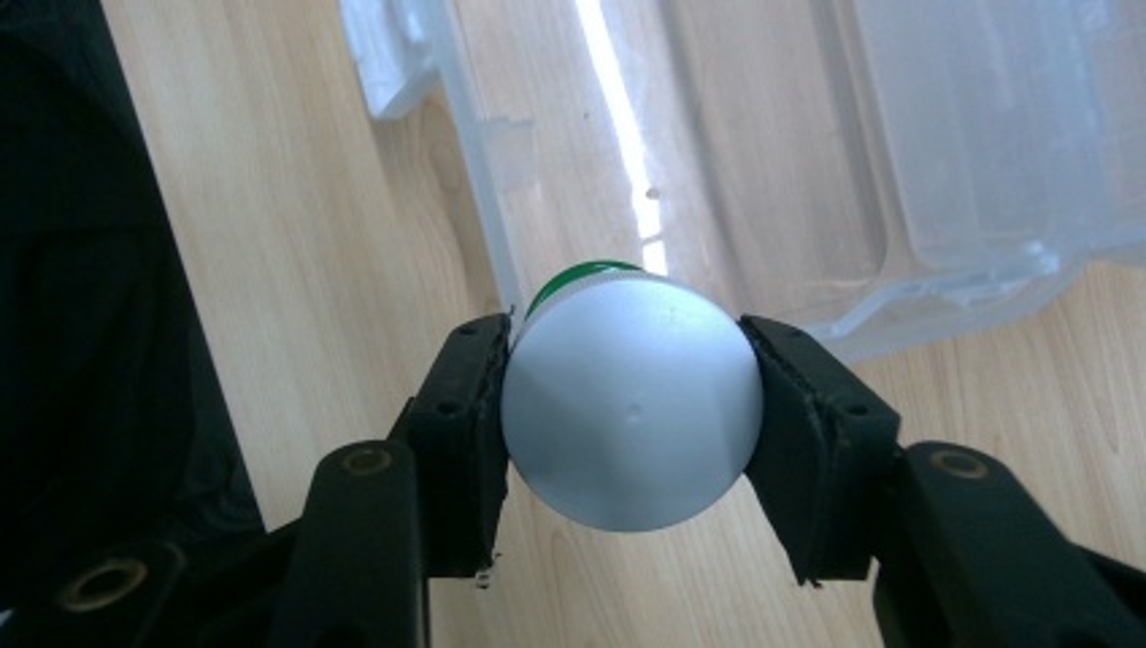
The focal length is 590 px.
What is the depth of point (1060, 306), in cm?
29.3
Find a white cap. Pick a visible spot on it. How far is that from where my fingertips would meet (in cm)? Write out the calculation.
Where the fingertips would meet: pixel (618, 357), depth ≈ 11.2 cm
White cap: pixel (631, 390), depth ≈ 8.3 cm
Forward = object depth − fingertip depth = 8.3 − 11.2 = -2.9 cm
Right of the fingertips ≈ -0.1 cm
Down from the fingertips ≈ 0.3 cm
Distance = √(forward² + right² + down²) = √((-2.9)² + (-0.1)² + 0.3²) = 2.9 cm
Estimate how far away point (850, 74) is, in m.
0.282
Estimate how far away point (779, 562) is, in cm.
29.1
